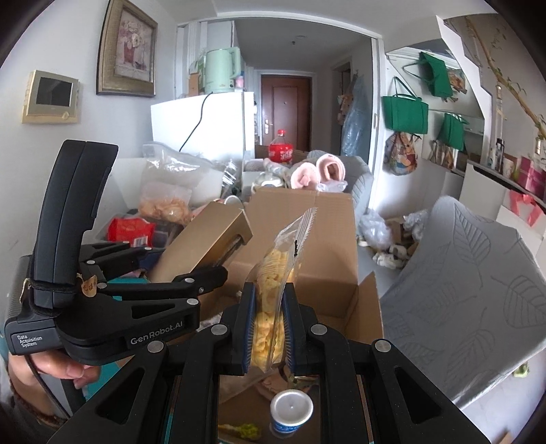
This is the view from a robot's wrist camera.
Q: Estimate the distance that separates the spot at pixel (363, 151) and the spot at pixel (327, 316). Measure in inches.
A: 73.0 inches
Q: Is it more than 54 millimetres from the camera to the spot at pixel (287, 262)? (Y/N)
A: Y
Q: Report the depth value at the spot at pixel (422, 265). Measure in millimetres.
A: 410 millimetres
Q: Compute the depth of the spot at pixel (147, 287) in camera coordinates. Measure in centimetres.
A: 11.2 centimetres
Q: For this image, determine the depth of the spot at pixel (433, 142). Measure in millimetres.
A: 1536 millimetres
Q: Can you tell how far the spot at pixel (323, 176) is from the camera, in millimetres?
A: 510 millimetres
